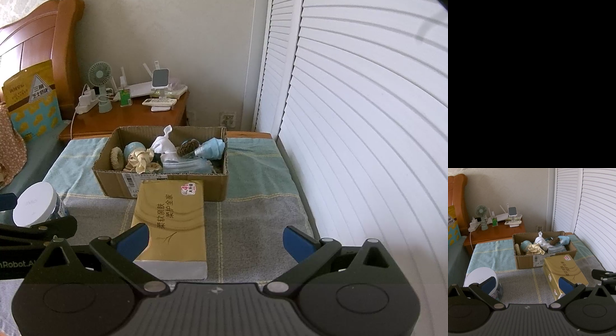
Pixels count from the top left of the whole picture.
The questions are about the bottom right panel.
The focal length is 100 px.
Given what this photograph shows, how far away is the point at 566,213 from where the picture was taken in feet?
2.26

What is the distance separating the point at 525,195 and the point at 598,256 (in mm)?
810

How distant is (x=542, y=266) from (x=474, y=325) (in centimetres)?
32.3

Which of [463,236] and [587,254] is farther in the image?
[463,236]

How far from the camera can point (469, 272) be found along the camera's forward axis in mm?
318

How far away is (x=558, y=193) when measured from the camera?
755 millimetres

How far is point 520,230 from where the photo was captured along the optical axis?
0.69 meters

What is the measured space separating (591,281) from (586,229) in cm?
29.8

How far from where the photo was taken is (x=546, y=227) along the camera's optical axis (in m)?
1.08

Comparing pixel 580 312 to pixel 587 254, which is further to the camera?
pixel 587 254

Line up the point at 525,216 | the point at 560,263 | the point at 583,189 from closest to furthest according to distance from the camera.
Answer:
the point at 560,263
the point at 583,189
the point at 525,216

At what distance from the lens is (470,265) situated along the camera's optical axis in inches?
13.57

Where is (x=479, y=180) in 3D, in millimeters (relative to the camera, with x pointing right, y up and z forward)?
(-472, 675, 611)

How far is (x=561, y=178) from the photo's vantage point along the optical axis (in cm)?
61.4

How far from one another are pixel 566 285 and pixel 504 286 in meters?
0.23

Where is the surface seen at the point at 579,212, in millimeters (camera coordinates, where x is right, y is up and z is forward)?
(282, 235, 487)

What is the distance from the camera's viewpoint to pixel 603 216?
314 mm
